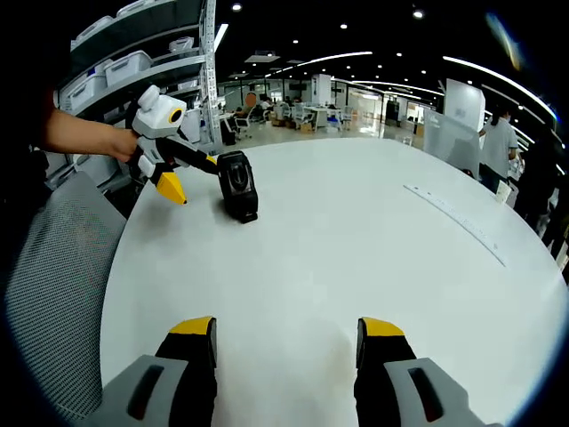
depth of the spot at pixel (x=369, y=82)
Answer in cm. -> 438 cm.
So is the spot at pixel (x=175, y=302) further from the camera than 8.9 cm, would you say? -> Yep.
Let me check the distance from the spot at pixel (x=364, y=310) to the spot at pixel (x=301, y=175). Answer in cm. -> 29 cm.
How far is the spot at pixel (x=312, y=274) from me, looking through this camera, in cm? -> 19 cm.
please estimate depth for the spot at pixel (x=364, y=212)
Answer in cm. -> 27 cm.
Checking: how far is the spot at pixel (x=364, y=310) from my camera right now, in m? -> 0.15 m.
